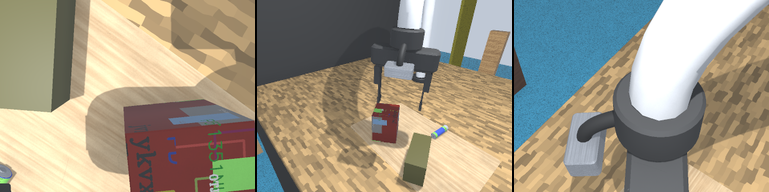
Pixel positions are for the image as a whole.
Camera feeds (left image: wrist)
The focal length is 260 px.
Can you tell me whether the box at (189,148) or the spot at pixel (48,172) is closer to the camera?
the box at (189,148)
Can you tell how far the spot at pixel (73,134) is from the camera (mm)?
around 229 mm
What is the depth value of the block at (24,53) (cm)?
around 16.1 cm
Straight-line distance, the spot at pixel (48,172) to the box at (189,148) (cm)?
around 14.5 cm
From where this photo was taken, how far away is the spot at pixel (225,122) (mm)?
around 141 mm
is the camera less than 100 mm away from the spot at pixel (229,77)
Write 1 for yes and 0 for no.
0
